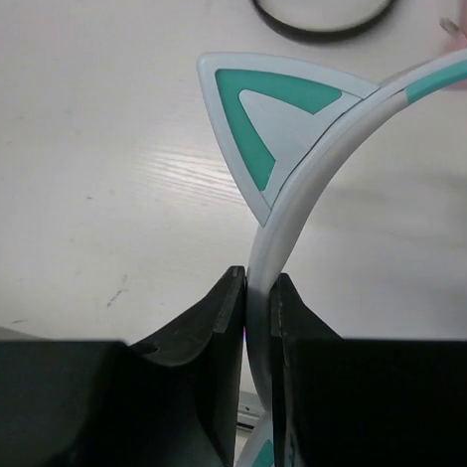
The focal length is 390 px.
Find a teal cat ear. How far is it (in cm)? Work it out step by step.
Position in the image: (270, 105)
Endpoints: (202, 57), (311, 148)
Apparent size = √((311 − 202)² + (148 − 57)²) = 142 px
True size ≈ 3.8 cm
Distance from the camera = focal length × true size ÷ apparent size = 390 × 3.8 ÷ 142 = 10.4 cm
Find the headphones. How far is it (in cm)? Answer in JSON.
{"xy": [290, 118], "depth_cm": 10.8}
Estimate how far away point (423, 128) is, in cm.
36.6
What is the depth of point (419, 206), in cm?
36.9
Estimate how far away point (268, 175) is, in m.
0.111
